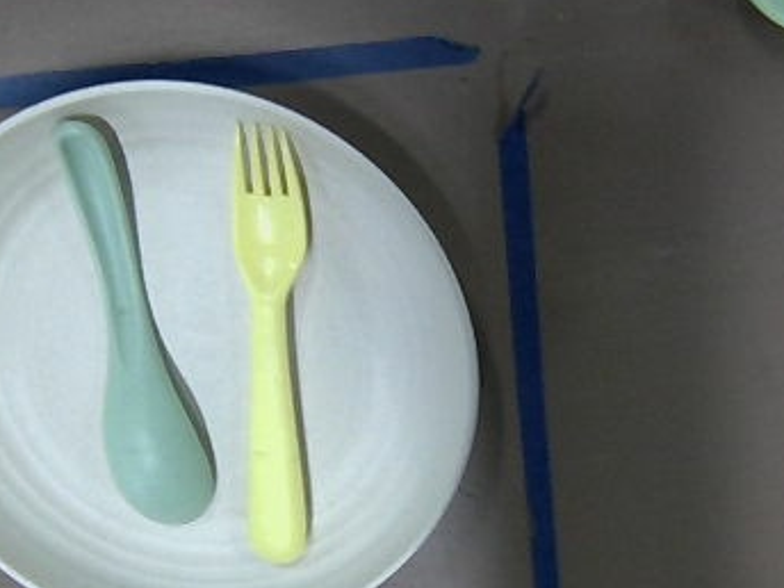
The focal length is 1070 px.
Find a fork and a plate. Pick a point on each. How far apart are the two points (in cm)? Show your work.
Fork: at (274, 363), depth ~ 37.9 cm
Plate: at (1, 363), depth ~ 38.7 cm
Difference in the image plane ~ 10.1 cm
Depth difference = 38.7 - 37.9 = 0.8 cm
Distance = sqrt(difference in the image plane**2 + depth difference**2) = sqrt(10.1**2 + 0.8**2) = 10.1 cm
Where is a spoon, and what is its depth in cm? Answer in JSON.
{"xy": [131, 347], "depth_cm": 37.9}
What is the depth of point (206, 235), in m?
0.371
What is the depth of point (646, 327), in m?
0.392
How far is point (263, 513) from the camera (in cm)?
39.9
